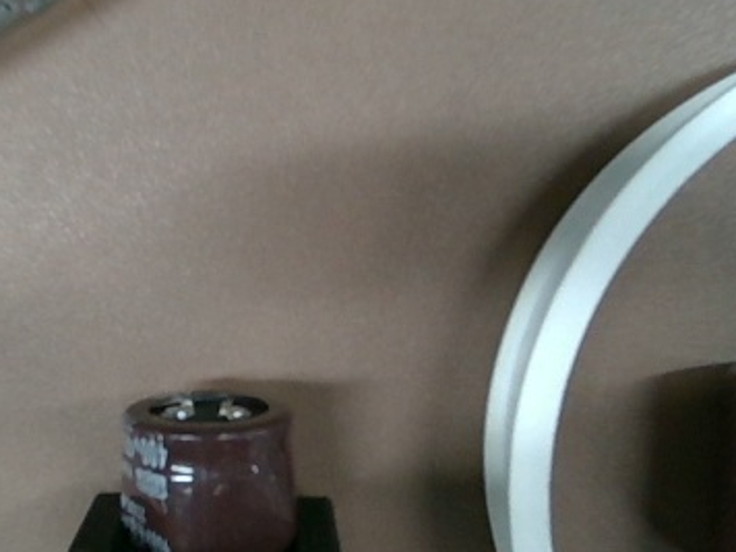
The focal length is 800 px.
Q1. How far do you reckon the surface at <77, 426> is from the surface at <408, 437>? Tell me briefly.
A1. The 3D distance between the surface at <77, 426> and the surface at <408, 437> comes to 7 cm.

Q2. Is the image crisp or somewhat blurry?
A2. Somewhat blurry and grainy.

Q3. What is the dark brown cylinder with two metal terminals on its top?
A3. It is an electrolytic capacitor.

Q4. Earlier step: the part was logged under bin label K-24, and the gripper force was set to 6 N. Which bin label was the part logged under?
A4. The part was logged under bin label K-24.

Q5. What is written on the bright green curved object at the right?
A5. It's white, with no visible writing.

